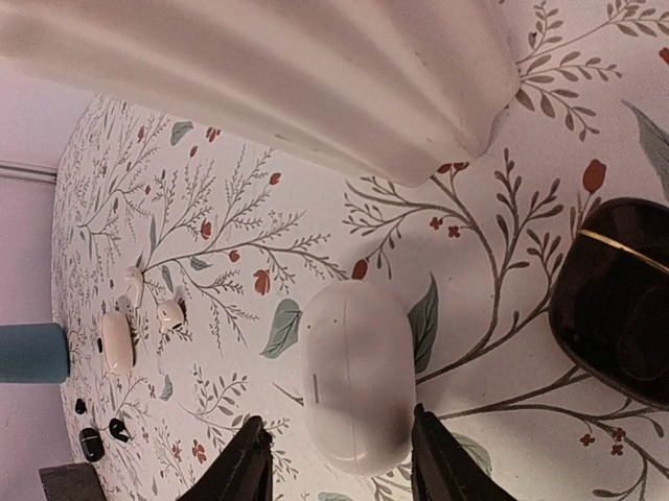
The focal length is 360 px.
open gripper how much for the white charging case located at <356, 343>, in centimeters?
About 3.3cm across.
